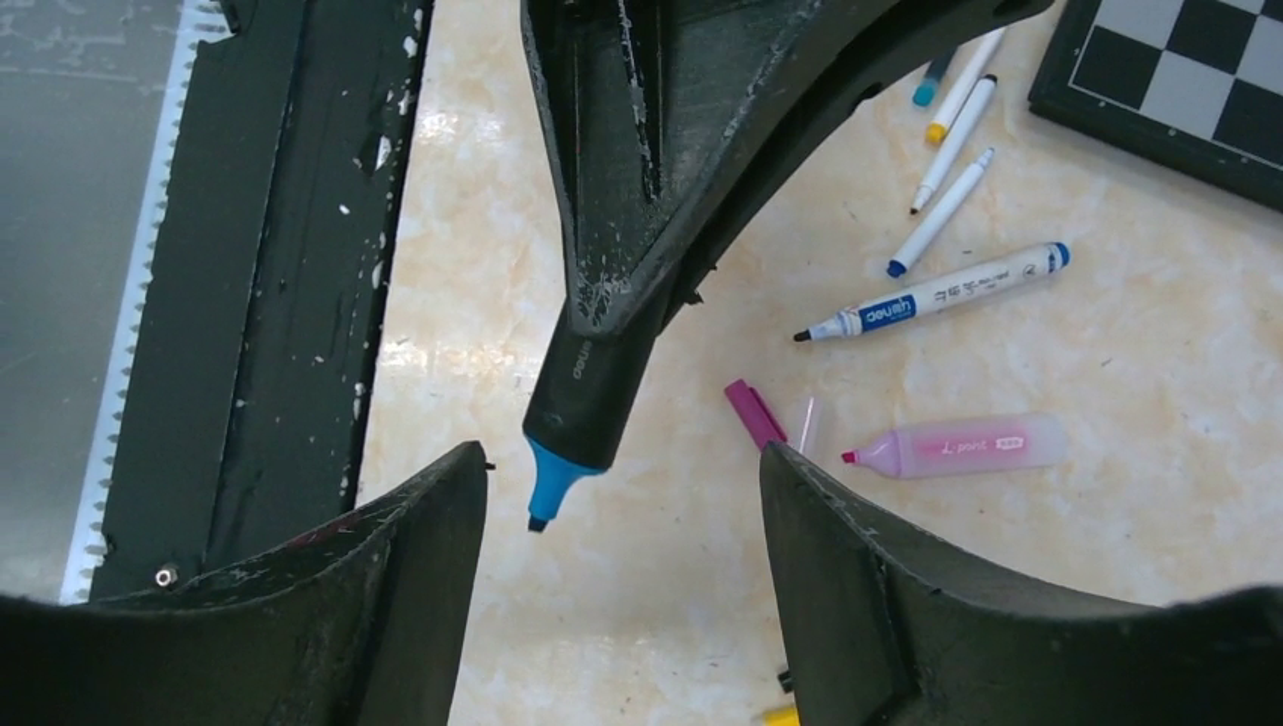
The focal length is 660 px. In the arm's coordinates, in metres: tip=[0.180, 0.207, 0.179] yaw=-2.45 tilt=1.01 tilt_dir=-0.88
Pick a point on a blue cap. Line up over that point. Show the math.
Blue cap: pixel (559, 472)
Where the gripper would land: (625, 457)
Gap right in the image ≈ -0.017 m
Gap up in the image ≈ -0.004 m
Image right, in the arm's axes = (cos(yaw), sin(yaw)) = (cos(-2.45), sin(-2.45)) = (-0.770, -0.638)
Image up, in the arm's axes = (-sin(yaw), cos(yaw)) = (0.638, -0.770)
Move = gap right * image right + gap up * image up = -0.017 * (-0.770, -0.638) + (-0.004) * (0.638, -0.770) = (0.011, 0.014) m
Goal = tip + move = (0.180, 0.207) + (0.011, 0.014) = (0.191, 0.221) m
Distance to move = sqrt(0.011^2 + 0.014^2) = 0.018 m
Already lined up (within 0.02 m)? 0.018 < 0.02, so yes
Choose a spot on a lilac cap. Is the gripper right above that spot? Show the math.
Lilac cap: pixel (742, 394)
Where the gripper would land: (625, 457)
Gap right in the image ≈ 0.053 m
Gap up in the image ≈ 0.030 m
Image right, in the arm's axes = (cos(yaw), sin(yaw)) = (cos(-2.45), sin(-2.45)) = (-0.770, -0.638)
Image up, in the arm's axes = (-sin(yaw), cos(yaw)) = (0.638, -0.770)
Move = gap right * image right + gap up * image up = 0.053 * (-0.770, -0.638) + 0.030 * (0.638, -0.770) = (-0.022, -0.057) m
Goal = tip + move = (0.180, 0.207) + (-0.022, -0.057) = (0.158, 0.150) m
Distance to move = sqrt((-0.022)^2 + (-0.057)^2) = 0.061 m
Lined up (within 0.02 m)? 0.061 >= 0.02, so no
